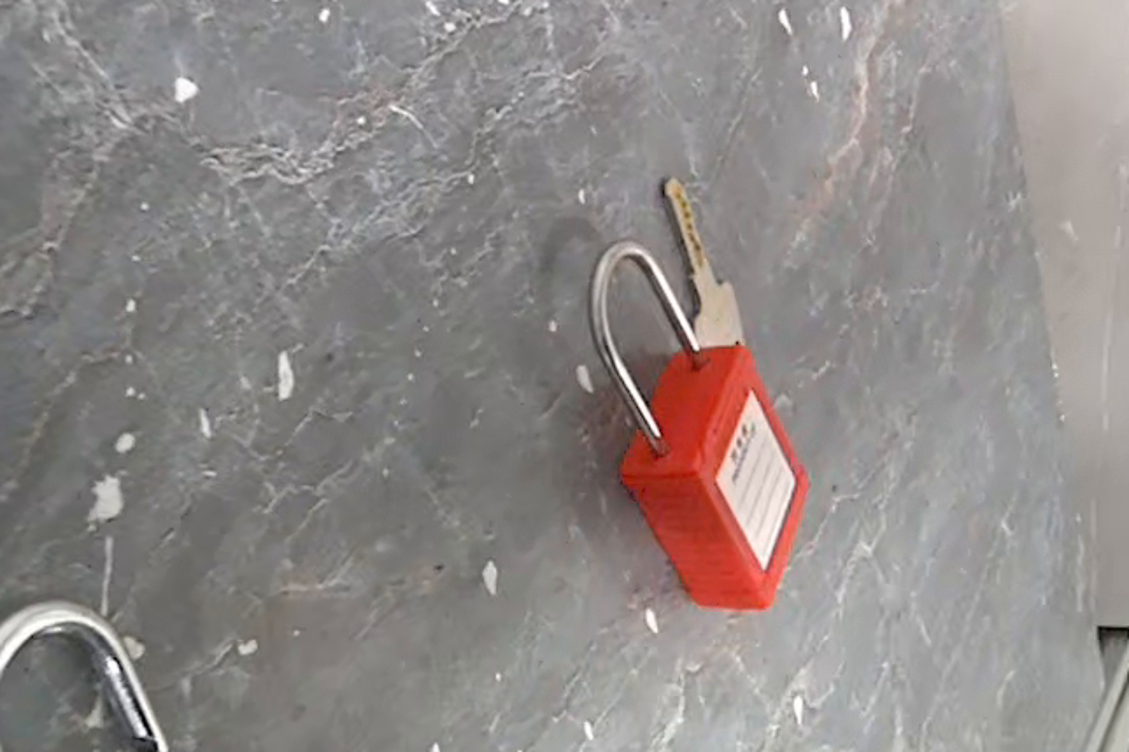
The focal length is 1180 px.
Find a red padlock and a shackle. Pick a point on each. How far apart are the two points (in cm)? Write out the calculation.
Red padlock: at (710, 470), depth ≈ 25.8 cm
Shackle: at (44, 616), depth ≈ 15.7 cm
Offset across the image ≈ 10.9 cm
Depth offset = 25.8 − 15.7 = 10.1 cm
Distance = √(offset across the image² + depth offset²) = √(10.9² + 10.1²) = 14.9 cm
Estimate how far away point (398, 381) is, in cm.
21.3
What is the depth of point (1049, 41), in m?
0.571
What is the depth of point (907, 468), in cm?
40.2
